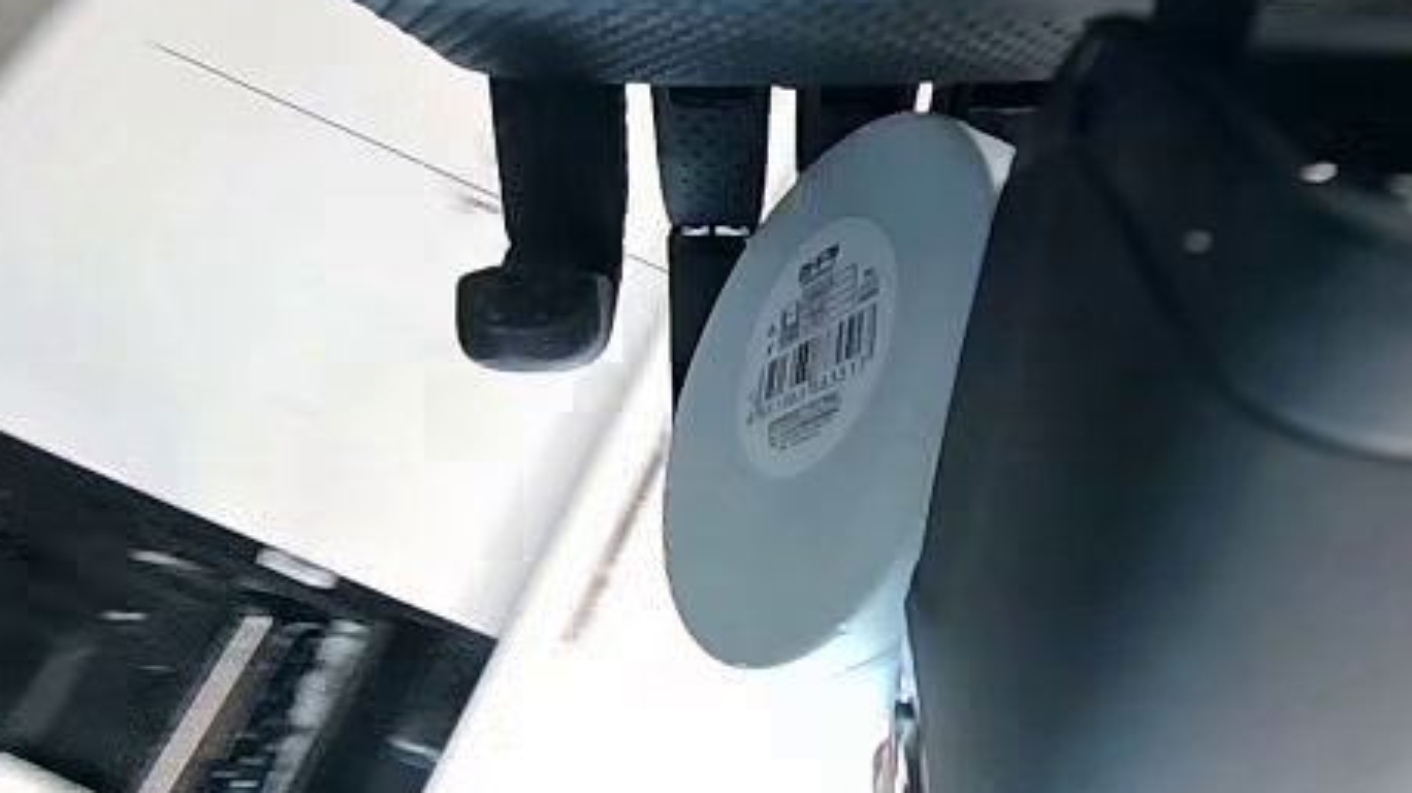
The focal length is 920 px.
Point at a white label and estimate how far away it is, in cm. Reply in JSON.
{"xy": [822, 345], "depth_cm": 9.6}
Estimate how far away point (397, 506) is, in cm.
86.8
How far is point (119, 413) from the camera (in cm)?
85.2
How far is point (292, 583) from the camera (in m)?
0.837
